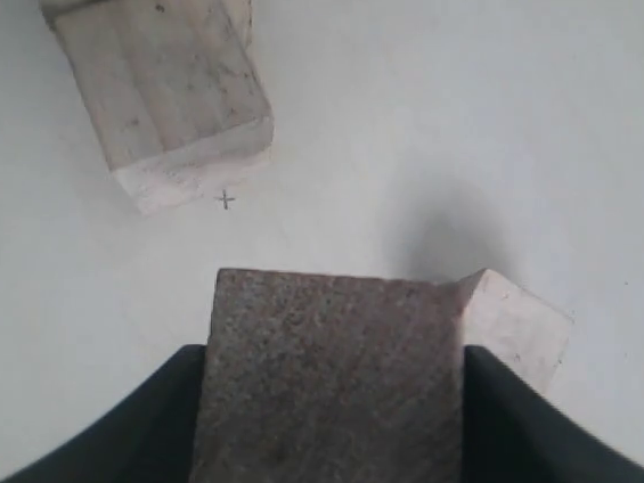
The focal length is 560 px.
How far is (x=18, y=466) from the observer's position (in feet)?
0.73

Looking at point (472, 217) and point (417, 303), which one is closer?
point (417, 303)

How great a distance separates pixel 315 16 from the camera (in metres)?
0.28

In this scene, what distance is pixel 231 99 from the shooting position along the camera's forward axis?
0.20 meters

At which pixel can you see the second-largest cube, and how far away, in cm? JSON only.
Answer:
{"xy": [166, 82], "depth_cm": 19.4}

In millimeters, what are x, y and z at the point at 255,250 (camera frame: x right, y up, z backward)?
(-29, -4, -250)

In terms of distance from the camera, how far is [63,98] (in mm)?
254

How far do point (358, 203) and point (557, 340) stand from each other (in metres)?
0.10

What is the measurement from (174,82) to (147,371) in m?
0.12

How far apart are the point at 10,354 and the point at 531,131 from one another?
0.25m

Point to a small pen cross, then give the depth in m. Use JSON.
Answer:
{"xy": [226, 199], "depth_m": 0.253}

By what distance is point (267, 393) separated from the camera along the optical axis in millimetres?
102

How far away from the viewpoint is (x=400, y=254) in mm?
256

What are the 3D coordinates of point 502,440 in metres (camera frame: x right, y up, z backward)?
(0.029, -0.032, -0.093)

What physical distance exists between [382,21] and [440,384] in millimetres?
224

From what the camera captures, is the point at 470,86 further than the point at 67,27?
Yes

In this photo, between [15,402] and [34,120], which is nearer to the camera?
[15,402]

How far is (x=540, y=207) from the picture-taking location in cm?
26.9

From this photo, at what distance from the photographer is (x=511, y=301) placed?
21.9 cm

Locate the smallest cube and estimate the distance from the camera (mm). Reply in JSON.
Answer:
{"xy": [516, 327], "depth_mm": 216}
